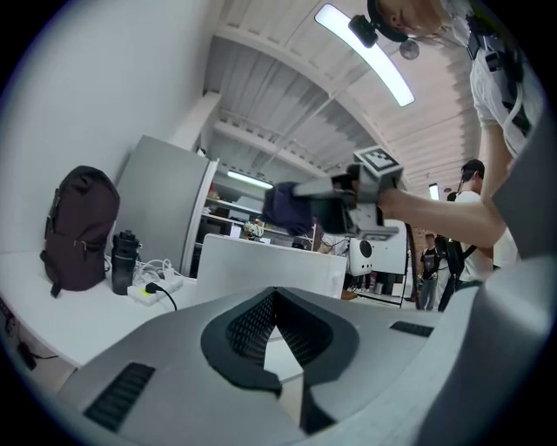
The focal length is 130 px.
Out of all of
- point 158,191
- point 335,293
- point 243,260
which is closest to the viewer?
point 243,260

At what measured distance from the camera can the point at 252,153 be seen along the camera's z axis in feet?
9.177

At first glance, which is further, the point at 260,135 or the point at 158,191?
the point at 260,135

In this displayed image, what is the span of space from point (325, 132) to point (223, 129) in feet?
5.780

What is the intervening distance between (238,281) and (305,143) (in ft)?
8.604

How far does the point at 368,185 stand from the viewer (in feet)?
0.503

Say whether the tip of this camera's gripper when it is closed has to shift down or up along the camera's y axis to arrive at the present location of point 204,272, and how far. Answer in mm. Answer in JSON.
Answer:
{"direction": "down", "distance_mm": 51}

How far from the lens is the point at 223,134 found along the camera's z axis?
2.037 meters

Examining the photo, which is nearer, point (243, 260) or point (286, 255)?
point (243, 260)

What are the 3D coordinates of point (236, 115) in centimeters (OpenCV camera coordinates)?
(-66.0, -171.0, 173.8)

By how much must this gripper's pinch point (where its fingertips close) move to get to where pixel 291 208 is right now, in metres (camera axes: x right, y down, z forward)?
(0.018, -0.074, 0.113)

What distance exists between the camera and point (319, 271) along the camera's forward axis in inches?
14.09

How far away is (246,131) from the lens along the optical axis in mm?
2115

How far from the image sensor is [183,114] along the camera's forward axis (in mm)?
1015

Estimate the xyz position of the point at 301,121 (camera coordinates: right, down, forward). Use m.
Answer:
(0.371, -1.506, 1.691)

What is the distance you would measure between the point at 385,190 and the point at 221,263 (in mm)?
320

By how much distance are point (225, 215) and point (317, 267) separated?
4.862 metres

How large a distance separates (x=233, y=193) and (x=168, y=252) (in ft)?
12.369

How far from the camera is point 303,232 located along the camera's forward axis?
0.231 m

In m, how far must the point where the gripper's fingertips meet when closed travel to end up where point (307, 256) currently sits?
0.244

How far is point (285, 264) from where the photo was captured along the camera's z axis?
310 mm

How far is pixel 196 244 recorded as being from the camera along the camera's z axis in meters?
2.335

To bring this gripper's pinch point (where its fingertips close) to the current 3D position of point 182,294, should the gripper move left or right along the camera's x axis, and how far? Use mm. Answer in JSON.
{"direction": "left", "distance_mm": 372}

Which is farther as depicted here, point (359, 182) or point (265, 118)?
point (265, 118)

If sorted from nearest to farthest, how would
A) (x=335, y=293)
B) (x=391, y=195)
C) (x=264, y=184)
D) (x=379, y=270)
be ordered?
(x=391, y=195) → (x=335, y=293) → (x=379, y=270) → (x=264, y=184)

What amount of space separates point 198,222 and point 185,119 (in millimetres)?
1399

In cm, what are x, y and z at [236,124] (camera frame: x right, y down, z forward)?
(-72.6, -172.5, 197.2)
